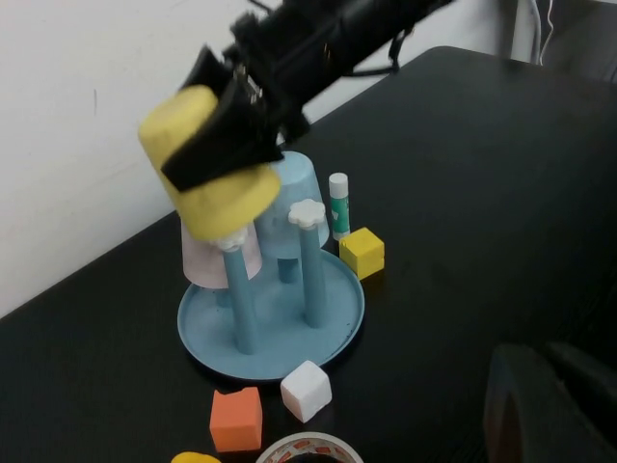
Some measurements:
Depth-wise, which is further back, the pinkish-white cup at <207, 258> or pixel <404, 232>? pixel <404, 232>
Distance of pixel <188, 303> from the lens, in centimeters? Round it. around 64 cm
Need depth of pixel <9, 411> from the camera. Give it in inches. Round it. around 21 in
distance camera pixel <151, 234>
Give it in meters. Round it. around 0.76 m
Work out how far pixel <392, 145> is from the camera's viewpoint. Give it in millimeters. around 924 mm
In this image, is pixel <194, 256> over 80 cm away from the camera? no
